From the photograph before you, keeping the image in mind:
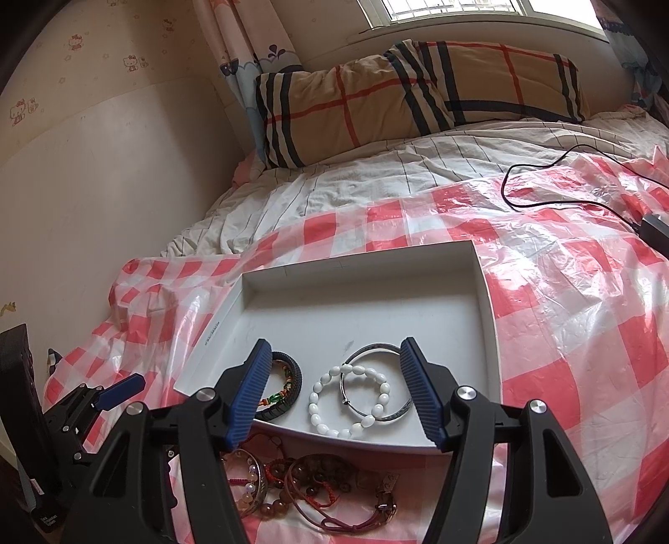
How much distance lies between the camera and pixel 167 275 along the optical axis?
53.2cm

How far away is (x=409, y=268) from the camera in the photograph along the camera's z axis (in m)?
0.257

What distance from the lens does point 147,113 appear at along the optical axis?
61.1cm

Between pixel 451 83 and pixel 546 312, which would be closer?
pixel 546 312

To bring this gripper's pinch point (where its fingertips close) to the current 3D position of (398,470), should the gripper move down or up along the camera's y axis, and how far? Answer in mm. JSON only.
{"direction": "down", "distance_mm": 90}

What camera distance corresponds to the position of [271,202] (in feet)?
2.120

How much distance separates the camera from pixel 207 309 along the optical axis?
0.338m

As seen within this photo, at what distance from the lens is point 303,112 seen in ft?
2.314

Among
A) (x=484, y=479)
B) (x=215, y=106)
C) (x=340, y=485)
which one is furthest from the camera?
(x=215, y=106)

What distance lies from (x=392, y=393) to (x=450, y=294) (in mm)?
108

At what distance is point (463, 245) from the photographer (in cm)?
22.5

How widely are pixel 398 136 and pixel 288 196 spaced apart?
1.236 feet

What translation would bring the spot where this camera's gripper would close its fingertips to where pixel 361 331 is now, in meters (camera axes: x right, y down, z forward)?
(0.023, 0.011, 0.109)

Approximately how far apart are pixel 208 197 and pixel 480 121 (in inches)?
40.40

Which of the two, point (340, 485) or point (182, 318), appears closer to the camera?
point (340, 485)

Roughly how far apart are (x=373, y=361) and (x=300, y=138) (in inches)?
30.69

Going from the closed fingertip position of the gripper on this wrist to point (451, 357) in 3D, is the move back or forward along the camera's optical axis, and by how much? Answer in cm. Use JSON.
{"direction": "forward", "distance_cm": 5.4}

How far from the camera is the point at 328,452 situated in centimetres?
16.0

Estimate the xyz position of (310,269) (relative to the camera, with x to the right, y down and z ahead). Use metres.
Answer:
(-0.030, -0.013, 0.298)

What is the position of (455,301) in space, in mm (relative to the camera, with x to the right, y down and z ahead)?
(110, 19, 221)

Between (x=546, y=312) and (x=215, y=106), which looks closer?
(x=546, y=312)

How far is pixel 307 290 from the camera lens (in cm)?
31.1

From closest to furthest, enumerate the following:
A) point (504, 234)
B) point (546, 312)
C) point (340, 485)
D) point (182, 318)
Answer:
point (340, 485)
point (546, 312)
point (504, 234)
point (182, 318)

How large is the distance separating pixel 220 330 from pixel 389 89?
0.763 m

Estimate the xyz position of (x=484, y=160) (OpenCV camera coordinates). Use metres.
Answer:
(0.318, -0.257, 0.443)

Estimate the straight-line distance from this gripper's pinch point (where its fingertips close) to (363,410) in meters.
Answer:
0.081

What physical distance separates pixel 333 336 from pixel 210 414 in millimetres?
182
